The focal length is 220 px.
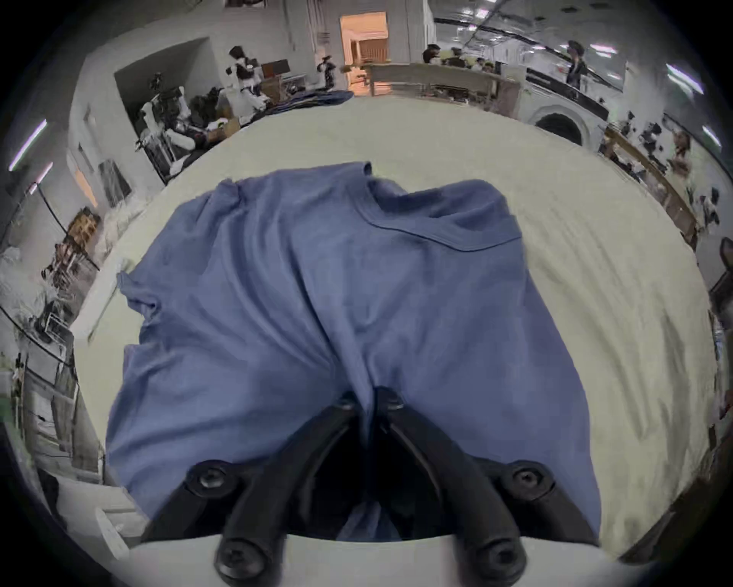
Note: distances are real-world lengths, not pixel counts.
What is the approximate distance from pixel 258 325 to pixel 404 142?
0.306 m

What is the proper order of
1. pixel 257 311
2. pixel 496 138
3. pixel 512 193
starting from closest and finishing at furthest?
pixel 257 311 < pixel 512 193 < pixel 496 138

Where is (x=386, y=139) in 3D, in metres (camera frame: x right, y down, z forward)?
(0.030, -0.235, 0.276)

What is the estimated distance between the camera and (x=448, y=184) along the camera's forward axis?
19.7 centimetres

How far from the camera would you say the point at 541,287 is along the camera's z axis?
16.2 cm

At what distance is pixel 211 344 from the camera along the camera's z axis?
16.1 cm

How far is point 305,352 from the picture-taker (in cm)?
15.5

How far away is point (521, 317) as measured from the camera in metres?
0.149

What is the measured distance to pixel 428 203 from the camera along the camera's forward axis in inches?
8.12

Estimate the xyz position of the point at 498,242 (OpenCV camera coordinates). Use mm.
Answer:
(127, -50, 182)

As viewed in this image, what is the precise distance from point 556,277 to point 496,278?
0.239 ft

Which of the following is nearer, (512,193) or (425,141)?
(512,193)

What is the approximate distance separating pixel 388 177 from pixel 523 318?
0.614ft

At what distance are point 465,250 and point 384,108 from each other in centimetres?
50.8

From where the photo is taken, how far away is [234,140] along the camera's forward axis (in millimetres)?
415

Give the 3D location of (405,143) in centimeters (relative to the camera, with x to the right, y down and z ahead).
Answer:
(5.6, -21.8, 26.4)

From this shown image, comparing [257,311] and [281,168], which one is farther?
[281,168]

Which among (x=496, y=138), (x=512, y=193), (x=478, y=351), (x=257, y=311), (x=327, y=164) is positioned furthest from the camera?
(x=496, y=138)

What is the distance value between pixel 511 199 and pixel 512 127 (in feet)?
1.560

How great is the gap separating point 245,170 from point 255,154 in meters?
0.064

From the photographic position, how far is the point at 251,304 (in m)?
0.169

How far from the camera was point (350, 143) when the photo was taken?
0.273 m

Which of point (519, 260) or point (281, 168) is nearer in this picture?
point (519, 260)
